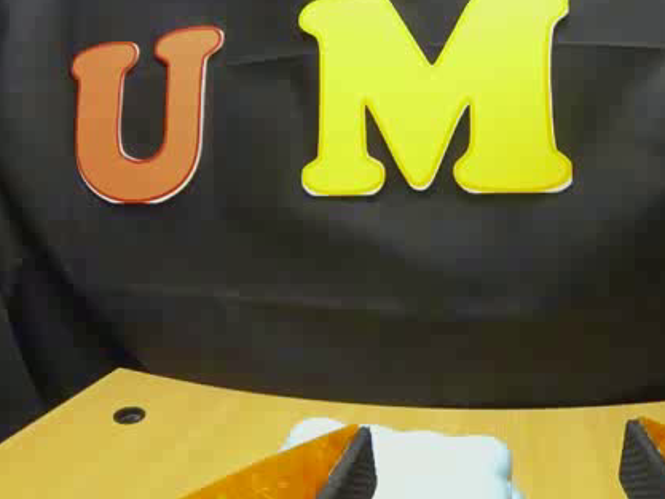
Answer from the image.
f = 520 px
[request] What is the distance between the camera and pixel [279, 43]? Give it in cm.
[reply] 61.9 cm
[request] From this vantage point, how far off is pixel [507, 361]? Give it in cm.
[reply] 60.9 cm
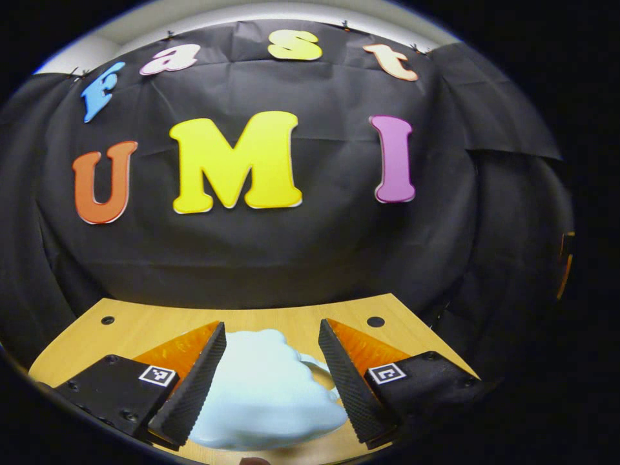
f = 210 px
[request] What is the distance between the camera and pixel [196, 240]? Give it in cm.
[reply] 46.0 cm
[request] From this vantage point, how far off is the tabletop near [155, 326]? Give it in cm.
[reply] 38.7 cm
